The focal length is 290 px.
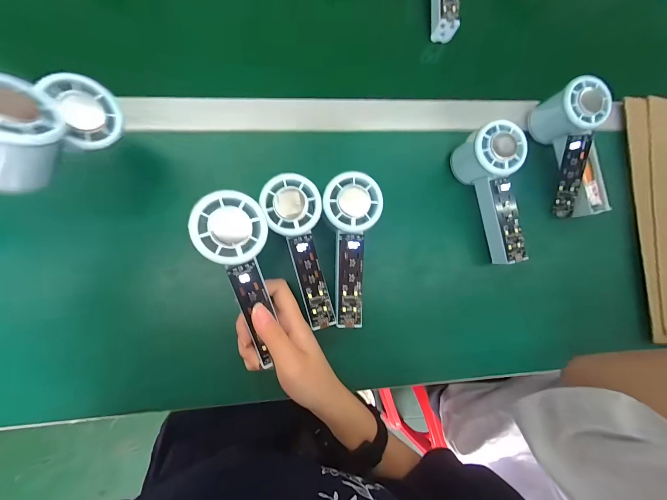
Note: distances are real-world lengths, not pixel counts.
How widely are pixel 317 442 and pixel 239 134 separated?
0.40 metres

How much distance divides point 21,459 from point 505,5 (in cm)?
201.1

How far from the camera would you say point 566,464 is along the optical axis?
225mm

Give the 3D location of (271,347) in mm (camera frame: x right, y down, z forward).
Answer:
(-51, 80, 240)

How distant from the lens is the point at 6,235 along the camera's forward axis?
324mm

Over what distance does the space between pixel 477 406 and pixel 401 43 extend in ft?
2.08

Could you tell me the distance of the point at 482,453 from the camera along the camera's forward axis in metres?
0.43

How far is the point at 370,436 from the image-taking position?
293mm

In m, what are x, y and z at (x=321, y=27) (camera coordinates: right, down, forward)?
(-0.025, -0.458, 0.602)

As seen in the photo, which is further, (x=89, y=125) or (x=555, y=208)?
(x=555, y=208)

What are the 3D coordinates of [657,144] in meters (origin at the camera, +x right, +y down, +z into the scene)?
(0.407, -0.132, 0.367)

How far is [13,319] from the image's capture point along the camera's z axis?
0.33 metres

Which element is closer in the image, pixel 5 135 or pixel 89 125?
pixel 5 135

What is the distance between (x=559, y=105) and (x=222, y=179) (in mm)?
430

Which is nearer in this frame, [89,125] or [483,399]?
[89,125]

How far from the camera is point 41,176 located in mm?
224

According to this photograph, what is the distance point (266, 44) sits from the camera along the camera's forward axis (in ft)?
2.12

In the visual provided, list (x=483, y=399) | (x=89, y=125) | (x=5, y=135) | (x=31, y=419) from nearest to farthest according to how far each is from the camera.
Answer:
(x=5, y=135)
(x=89, y=125)
(x=31, y=419)
(x=483, y=399)

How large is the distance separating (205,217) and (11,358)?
0.32m

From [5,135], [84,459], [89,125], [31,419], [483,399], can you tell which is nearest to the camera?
[5,135]

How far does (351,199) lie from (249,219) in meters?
0.10

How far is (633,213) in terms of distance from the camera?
0.36 meters

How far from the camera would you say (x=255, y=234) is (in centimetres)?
24.0
